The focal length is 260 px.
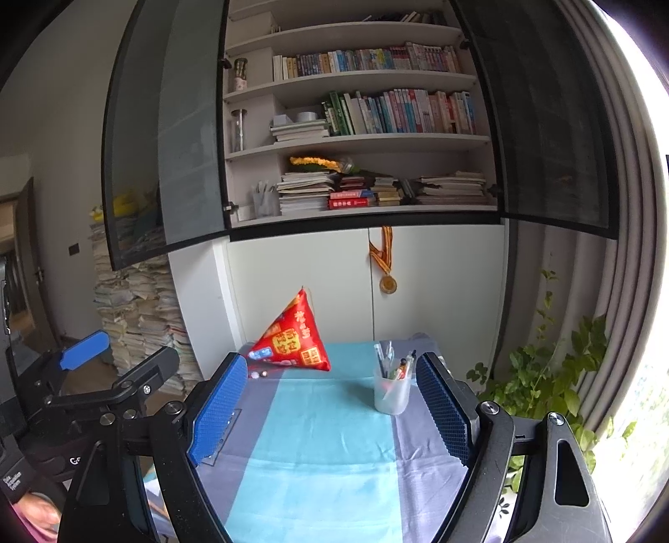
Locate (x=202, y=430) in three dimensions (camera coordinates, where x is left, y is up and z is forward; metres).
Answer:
(0.044, -0.049, 0.069)

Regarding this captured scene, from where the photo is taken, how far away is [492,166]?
0.739m

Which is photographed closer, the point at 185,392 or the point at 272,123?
the point at 272,123

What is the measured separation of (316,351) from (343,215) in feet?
1.530

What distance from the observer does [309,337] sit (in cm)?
60.7

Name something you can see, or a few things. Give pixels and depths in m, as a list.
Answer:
- table (317, 459): 0.360 m
- translucent pen cup (392, 393): 0.429 m

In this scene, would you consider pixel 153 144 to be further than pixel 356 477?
Yes

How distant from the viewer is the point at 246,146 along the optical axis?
848mm

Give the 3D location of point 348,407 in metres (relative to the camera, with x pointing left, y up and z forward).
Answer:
(-0.034, -0.249, 0.485)

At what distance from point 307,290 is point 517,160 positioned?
0.893 m

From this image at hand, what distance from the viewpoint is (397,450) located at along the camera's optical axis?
1.181ft

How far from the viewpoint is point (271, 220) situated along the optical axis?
34.19 inches

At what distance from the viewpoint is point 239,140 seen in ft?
2.681

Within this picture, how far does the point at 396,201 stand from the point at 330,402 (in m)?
0.694

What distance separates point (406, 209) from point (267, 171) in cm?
52.6

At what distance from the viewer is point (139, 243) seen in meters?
0.488

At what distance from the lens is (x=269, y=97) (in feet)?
2.568

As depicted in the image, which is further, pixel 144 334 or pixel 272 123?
pixel 144 334
